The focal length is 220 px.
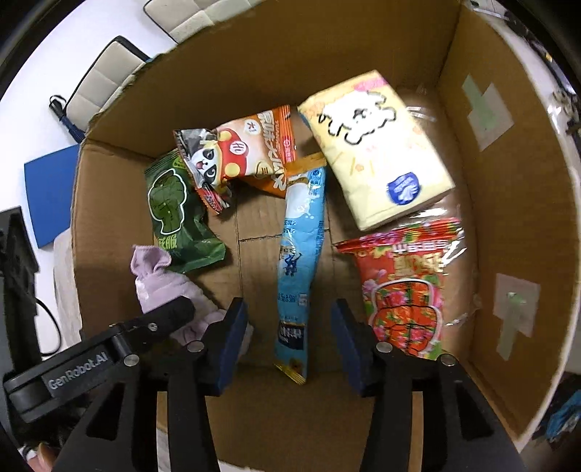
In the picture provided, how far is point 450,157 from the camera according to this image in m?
0.12

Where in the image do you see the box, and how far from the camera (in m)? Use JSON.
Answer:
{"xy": [254, 73], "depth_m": 0.122}

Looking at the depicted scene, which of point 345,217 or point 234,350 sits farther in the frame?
point 345,217

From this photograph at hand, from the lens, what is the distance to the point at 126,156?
0.16 metres

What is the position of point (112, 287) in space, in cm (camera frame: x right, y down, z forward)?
(-15.4, 3.6, 14.6)

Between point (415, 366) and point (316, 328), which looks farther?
point (316, 328)

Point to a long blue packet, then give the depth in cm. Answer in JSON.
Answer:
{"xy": [301, 247], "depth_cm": 13.7}

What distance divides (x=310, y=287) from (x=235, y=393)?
104 millimetres

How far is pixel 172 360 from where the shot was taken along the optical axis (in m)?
0.07

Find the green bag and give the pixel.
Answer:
[177, 214]

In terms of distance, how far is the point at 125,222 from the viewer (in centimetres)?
16.4

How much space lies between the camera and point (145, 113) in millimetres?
134

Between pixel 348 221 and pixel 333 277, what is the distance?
39mm

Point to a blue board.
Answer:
(50, 192)

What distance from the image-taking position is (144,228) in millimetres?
183

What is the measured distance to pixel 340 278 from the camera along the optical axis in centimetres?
14.8

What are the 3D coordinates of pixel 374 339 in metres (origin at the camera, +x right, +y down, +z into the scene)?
(0.035, 0.039, 0.082)

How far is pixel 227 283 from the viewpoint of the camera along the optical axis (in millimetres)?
166

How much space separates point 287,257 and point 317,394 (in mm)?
101

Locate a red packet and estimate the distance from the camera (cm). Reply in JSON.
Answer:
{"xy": [403, 287], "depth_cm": 11.8}

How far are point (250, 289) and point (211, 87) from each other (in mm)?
158

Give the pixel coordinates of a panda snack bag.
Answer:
[235,156]
